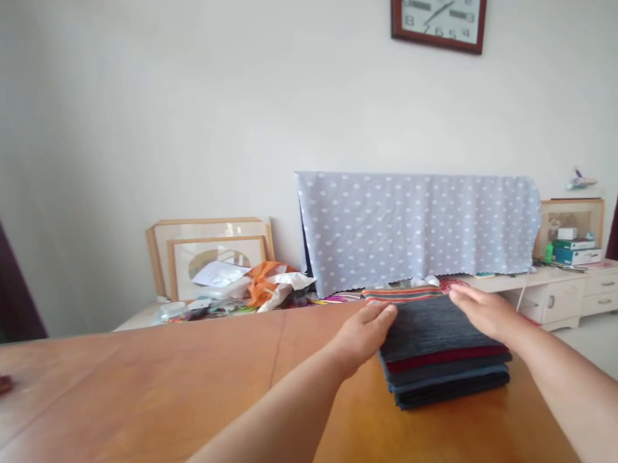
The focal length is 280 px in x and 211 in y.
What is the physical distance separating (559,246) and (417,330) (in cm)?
191.0

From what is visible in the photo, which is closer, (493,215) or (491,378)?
(491,378)

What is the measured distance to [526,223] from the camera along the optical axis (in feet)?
4.427

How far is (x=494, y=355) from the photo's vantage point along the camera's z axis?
353 millimetres

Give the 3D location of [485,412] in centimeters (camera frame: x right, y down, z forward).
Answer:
(24.0, 34.7, 33.7)

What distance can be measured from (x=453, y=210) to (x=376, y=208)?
0.424 metres

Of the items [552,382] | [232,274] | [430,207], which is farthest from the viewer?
[232,274]

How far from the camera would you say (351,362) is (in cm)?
32.3

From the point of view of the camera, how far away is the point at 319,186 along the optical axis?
1282 millimetres

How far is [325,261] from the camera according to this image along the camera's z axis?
1.346 m

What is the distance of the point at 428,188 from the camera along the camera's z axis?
4.198 ft

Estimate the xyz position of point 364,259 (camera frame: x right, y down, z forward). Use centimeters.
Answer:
(26.2, 18.1, 135.9)

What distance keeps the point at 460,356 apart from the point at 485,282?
126.6cm

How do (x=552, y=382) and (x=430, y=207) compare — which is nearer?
(x=552, y=382)

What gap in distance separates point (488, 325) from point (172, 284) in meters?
1.638

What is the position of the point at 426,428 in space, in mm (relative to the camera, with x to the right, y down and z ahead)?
(150, 354, 342)

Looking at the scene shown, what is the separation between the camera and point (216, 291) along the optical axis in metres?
1.429

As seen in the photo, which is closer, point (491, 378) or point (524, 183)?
point (491, 378)

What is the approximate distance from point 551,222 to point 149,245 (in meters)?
2.453

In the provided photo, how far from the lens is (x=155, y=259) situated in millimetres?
1706

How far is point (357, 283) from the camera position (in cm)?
140.1

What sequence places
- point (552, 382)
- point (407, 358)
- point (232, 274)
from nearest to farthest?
1. point (552, 382)
2. point (407, 358)
3. point (232, 274)

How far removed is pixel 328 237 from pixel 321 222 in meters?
0.101
